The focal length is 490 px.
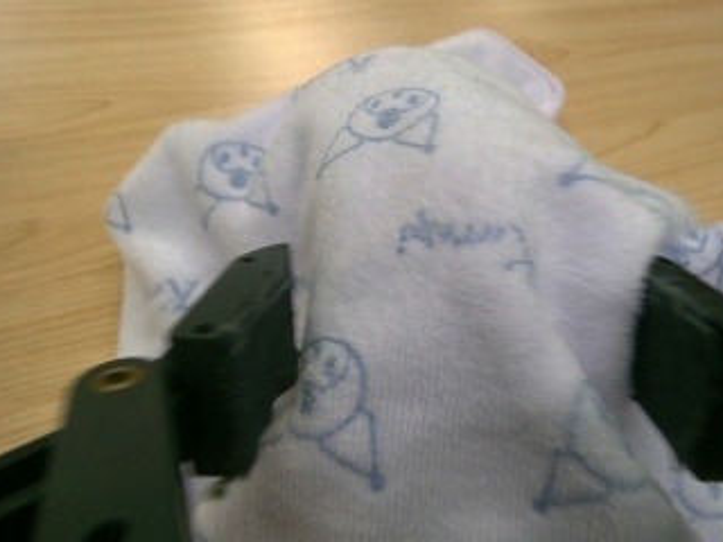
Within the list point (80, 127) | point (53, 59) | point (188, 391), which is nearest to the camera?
point (188, 391)

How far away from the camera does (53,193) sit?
0.617ft

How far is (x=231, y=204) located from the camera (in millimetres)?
115

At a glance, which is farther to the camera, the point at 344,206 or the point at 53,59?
the point at 53,59

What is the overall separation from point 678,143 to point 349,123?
0.211m

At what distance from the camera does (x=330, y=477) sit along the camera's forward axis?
70 millimetres

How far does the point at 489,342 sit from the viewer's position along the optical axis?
7.0cm

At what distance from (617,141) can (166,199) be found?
0.655ft

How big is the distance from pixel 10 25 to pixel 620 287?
0.286m

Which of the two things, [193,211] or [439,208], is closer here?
[439,208]

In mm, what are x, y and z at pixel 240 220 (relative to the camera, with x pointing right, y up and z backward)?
(-27, 11, -112)

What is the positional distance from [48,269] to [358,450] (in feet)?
0.479

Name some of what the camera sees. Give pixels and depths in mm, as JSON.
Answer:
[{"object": "towel", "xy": [450, 260], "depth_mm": 73}]

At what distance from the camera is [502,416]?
0.069 m

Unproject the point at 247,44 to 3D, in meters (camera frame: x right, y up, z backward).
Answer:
(-0.056, 0.112, -0.246)

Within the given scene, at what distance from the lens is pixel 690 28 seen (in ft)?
0.937

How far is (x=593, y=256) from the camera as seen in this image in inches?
3.08

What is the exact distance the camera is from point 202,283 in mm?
123
